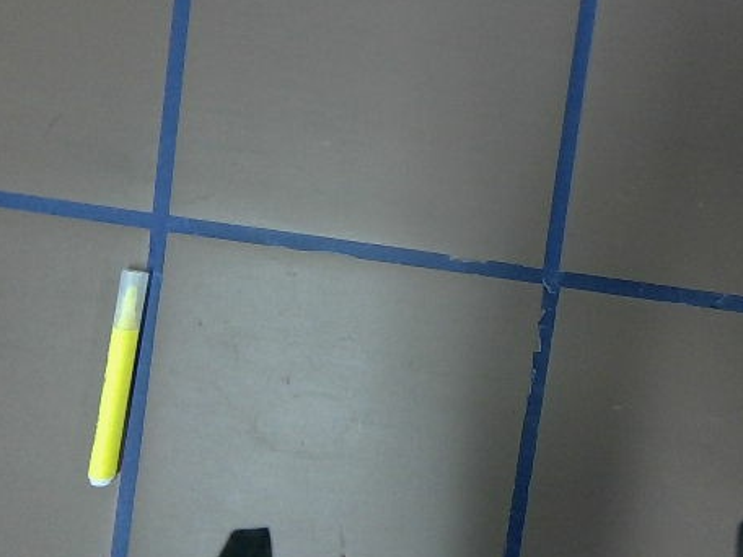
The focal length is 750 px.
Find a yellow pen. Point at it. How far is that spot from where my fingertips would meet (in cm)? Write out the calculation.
Where the fingertips would meet: at (499, 540), depth ≈ 16.0 cm
Yellow pen: at (134, 282), depth ≈ 43.7 cm
Forward = object depth − fingertip depth = 43.7 − 16.0 = 27.7 cm
Right of the fingertips ≈ -19.1 cm
Down from the fingertips ≈ -4.9 cm
Straight-line distance = √(forward² + right² + down²) = √(27.7² + (-19.1)² + (-4.9)²) = 34.0 cm
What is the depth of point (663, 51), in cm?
42.7
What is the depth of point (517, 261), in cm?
43.8
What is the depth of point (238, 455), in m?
0.45
